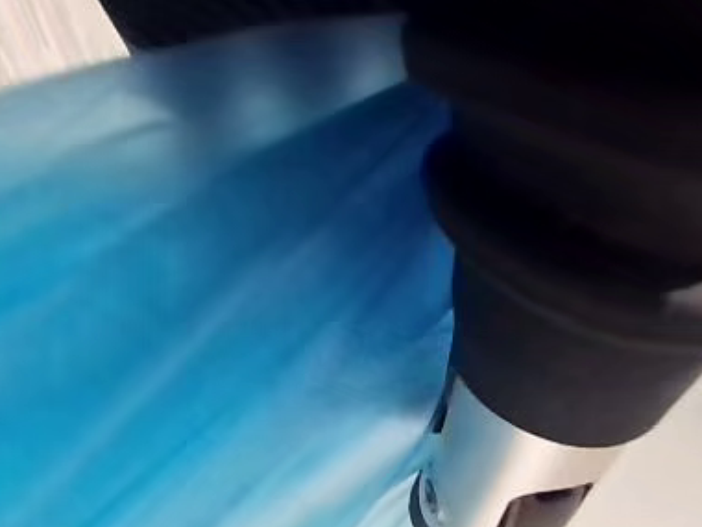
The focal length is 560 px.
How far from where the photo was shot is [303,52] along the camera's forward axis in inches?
5.47

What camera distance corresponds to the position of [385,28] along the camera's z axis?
126 mm

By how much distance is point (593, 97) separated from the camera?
7.5 centimetres

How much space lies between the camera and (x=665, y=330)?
0.09 metres

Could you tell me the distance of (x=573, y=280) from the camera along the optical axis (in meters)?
0.08

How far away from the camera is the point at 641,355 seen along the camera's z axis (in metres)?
0.10

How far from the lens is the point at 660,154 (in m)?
0.06

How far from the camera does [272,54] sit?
14.2 cm

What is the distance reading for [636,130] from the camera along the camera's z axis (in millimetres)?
65
